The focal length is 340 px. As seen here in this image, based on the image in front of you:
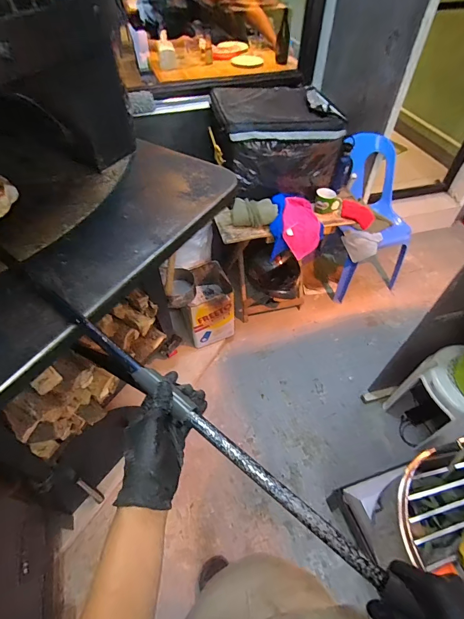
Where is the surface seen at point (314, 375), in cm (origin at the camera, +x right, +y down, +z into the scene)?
(42.6, 33.9, 173.7)

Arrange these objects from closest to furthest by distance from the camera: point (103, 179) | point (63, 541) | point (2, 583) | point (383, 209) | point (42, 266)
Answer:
point (42, 266) → point (103, 179) → point (2, 583) → point (63, 541) → point (383, 209)

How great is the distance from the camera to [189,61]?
210.6 cm

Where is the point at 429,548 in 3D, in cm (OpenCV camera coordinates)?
(52.4, 63.5, 89.5)

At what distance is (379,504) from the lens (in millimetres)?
1016

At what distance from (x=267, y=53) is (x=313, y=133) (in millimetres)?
1224

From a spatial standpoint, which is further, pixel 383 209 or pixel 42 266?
pixel 383 209

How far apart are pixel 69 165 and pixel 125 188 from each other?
20.3 cm

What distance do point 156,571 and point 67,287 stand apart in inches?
16.90

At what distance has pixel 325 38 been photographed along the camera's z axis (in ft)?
4.812

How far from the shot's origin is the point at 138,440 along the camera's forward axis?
38.2cm

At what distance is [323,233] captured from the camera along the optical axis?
148.7 cm

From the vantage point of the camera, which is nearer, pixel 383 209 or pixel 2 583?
pixel 2 583

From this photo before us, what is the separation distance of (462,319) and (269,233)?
772 mm

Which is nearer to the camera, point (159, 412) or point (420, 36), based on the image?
point (159, 412)

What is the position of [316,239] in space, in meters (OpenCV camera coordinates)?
(0.364, -0.301, 1.445)

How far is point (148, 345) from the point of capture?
1407 millimetres

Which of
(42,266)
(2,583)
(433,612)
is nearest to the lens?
(433,612)

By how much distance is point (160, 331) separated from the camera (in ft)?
4.848

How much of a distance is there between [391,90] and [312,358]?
1378mm

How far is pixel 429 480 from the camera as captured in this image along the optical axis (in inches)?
37.97

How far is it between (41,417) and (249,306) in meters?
1.169

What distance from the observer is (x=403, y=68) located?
155.9cm
